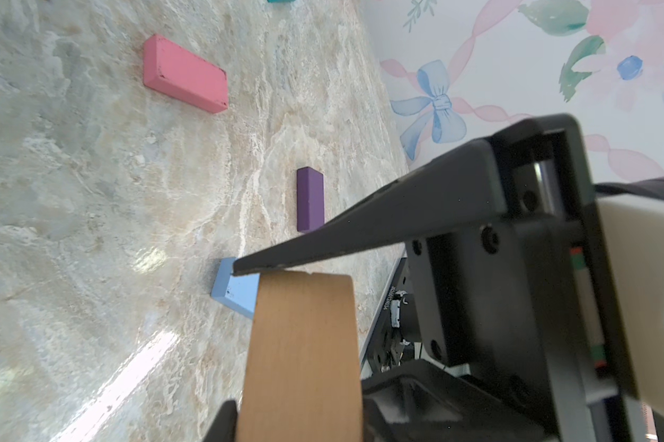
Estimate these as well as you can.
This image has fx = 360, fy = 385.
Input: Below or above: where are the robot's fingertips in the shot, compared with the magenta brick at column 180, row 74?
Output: below
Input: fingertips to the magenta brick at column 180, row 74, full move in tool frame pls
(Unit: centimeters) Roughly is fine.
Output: left: 8 cm; up: 6 cm; forward: 18 cm
